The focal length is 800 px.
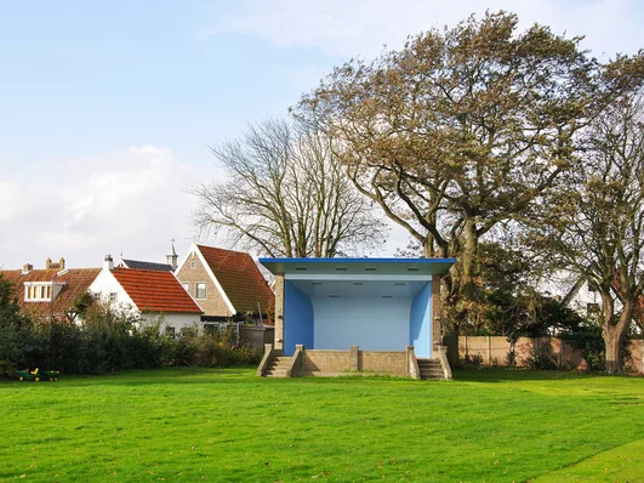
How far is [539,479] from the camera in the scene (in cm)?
1015

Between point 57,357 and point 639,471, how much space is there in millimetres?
21822

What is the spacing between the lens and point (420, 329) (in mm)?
35166

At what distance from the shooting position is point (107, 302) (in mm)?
39757

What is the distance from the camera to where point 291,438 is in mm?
12647

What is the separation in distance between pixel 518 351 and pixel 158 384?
23.8m

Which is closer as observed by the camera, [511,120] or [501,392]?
[501,392]

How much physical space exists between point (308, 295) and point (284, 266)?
23.6ft

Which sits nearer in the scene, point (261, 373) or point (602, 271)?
point (261, 373)

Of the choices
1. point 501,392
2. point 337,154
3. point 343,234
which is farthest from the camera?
point 343,234

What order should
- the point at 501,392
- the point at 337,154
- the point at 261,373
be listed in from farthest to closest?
1. the point at 337,154
2. the point at 261,373
3. the point at 501,392

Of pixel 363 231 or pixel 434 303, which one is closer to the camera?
pixel 434 303

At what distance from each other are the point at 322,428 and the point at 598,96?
23250 millimetres

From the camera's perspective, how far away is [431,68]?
3160cm

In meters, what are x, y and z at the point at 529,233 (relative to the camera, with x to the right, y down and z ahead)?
(8.51, -0.32, 32.74)

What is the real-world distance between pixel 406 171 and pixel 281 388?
1443 centimetres

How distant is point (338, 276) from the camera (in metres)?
31.6

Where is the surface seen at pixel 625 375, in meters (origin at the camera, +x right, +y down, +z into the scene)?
(13.44, 5.94, 35.37)

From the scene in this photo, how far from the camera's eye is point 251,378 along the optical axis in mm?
26823

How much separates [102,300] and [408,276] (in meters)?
18.9

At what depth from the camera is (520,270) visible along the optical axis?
120 feet

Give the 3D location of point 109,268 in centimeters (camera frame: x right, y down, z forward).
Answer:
(-1157, 149, 4341)

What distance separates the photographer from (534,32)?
30.6 meters
